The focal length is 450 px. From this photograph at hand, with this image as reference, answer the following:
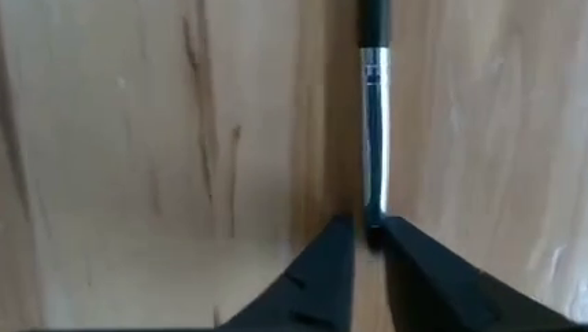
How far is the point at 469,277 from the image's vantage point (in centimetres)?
7.1

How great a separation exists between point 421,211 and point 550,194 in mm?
36

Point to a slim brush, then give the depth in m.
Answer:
(373, 73), 0.093 m

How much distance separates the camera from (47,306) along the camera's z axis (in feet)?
0.337

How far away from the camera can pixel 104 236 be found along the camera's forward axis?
9.9cm

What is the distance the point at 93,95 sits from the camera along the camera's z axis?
89mm

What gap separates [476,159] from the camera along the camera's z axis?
10.5 cm

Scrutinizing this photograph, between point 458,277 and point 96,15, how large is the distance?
0.080 m

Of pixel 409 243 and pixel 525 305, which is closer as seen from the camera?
pixel 525 305

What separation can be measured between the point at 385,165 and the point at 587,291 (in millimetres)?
79

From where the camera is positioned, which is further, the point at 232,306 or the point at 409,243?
the point at 232,306

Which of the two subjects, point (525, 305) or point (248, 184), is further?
point (248, 184)

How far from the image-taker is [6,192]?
0.306 ft

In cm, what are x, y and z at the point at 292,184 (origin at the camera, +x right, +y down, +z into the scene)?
(0.0, 0.4, 10.1)

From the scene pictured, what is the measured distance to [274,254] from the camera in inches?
4.17

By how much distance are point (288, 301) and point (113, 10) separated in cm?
6.2

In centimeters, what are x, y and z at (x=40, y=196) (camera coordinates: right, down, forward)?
(-5.1, 0.6, 9.5)

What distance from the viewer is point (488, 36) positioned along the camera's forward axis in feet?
0.313
